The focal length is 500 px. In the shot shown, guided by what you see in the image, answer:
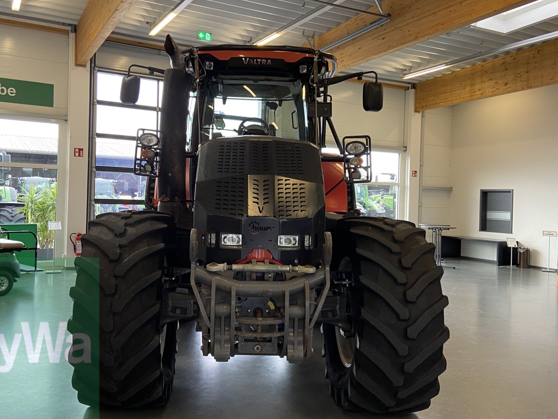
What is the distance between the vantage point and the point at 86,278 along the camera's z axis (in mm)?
3109

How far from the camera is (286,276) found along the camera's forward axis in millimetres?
2950

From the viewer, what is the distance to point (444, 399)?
3.88m

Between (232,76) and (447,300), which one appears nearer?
(447,300)

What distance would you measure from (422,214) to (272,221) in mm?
13785

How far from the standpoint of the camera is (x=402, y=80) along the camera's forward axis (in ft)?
47.3

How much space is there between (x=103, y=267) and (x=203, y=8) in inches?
308

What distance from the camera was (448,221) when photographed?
16489 mm

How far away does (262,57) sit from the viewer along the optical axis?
12.5 feet

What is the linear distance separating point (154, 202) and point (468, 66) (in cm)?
1103

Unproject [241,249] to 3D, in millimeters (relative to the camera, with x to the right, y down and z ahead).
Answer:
(-224, 240, 2982)

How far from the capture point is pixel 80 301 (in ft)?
10.0

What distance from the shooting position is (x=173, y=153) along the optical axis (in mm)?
3743

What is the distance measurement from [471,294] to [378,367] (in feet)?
21.2

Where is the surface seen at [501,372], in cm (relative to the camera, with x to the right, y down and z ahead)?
(197, 144, 459)

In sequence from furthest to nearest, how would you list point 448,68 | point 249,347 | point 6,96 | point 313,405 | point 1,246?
point 448,68, point 6,96, point 1,246, point 313,405, point 249,347

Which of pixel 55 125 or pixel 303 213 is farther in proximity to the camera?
pixel 55 125

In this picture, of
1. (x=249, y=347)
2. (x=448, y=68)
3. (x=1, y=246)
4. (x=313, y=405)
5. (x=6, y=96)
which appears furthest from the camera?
(x=448, y=68)

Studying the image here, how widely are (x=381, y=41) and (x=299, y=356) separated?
8126 mm

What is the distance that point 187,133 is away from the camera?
12.8ft

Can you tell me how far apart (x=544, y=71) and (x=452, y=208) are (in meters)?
5.91

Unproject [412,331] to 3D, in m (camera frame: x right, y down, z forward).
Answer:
(0.79, 0.73, 3.07)

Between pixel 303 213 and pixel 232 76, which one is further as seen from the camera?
pixel 232 76
